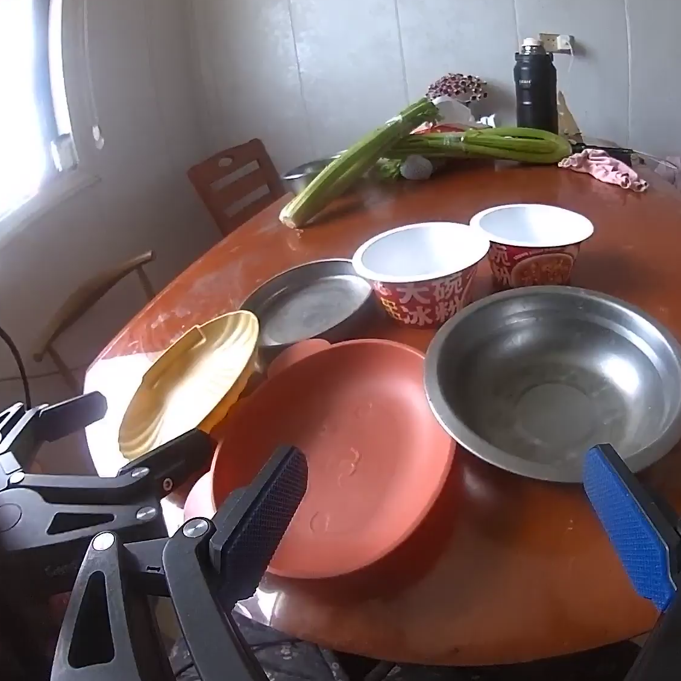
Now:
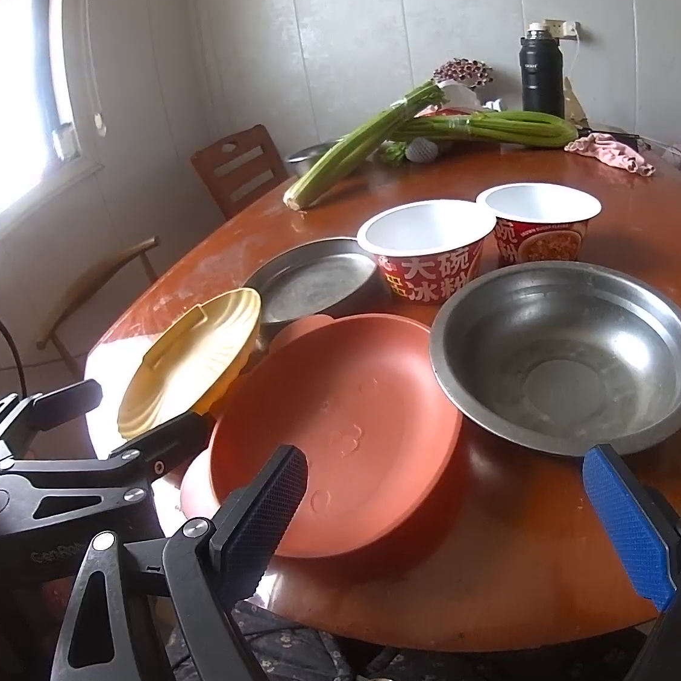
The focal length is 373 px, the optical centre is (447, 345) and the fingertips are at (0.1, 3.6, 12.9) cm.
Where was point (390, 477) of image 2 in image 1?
[387, 500]
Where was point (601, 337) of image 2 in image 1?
[592, 360]
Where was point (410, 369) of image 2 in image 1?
[405, 394]
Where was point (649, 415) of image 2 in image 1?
[639, 437]
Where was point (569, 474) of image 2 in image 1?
[559, 496]
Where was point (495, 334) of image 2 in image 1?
[488, 359]
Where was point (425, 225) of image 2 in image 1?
[420, 250]
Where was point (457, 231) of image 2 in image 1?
[451, 257]
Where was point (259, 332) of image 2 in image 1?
[257, 355]
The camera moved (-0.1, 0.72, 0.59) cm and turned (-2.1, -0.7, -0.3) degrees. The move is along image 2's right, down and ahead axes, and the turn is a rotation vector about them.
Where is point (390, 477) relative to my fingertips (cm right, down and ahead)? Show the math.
Same point in image 1: (387, 500)
Lens distortion: small
Without the rotation = (387, 500) rotated by (2.1, 0.7, 0.3) degrees = (392, 484)
Parallax in y = 484 - 477 = 7 px, too small to triangulate
Depth by eye: about 17.3 cm
Right of the camera: about -2.8 cm
Down from the camera: about 6.4 cm
From the fingertips = (right, down, depth) - fingertips = (-2.8, 6.4, 17.3) - (0.1, 3.6, 12.9) = (-2.9, 2.8, 4.4) cm
Would the fingertips close on that exact spot? no
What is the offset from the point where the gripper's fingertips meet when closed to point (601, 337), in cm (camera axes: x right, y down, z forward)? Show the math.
Same point in image 1: (592, 360)
Lens distortion: too large to triangulate
Depth by eye: about 22.6 cm
Right of the camera: about 9.9 cm
Down from the camera: about -0.6 cm
From the fingertips = (right, down, depth) - fingertips = (9.9, -0.6, 22.6) - (0.1, 3.6, 12.9) = (9.8, -4.2, 9.7) cm
Would the fingertips close on that exact spot? no
